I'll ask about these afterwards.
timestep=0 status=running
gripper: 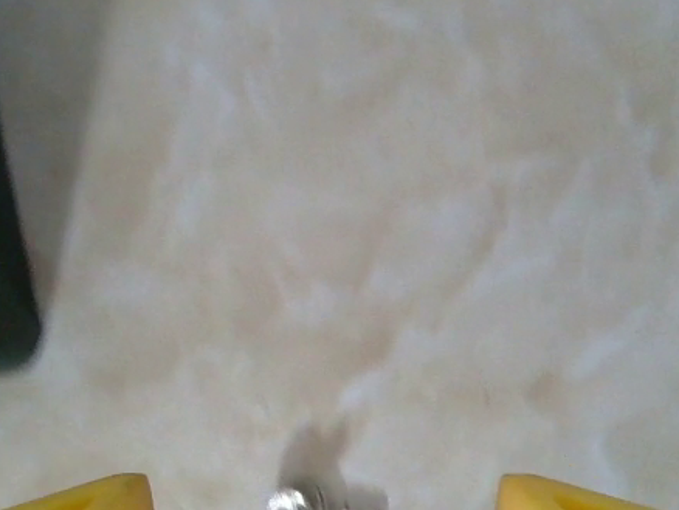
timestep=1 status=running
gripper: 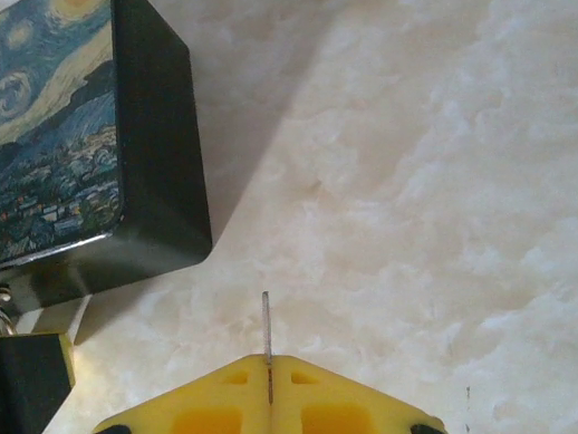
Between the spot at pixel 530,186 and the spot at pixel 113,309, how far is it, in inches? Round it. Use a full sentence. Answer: The direct distance between the spot at pixel 113,309 and the spot at pixel 530,186 works out to 10 inches.
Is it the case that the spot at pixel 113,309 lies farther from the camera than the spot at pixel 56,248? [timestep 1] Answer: yes
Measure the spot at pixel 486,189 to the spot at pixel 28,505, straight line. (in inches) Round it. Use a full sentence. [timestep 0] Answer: The distance of the spot at pixel 486,189 from the spot at pixel 28,505 is about 6 inches.
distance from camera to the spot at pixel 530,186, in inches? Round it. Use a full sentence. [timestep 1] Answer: The distance from the camera to the spot at pixel 530,186 comes out to 9 inches.
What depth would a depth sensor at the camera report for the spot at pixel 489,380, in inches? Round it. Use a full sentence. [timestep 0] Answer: The range from the camera to the spot at pixel 489,380 is 7 inches.
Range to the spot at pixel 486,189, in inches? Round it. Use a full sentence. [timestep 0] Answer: From the lens, the spot at pixel 486,189 is about 7 inches away.
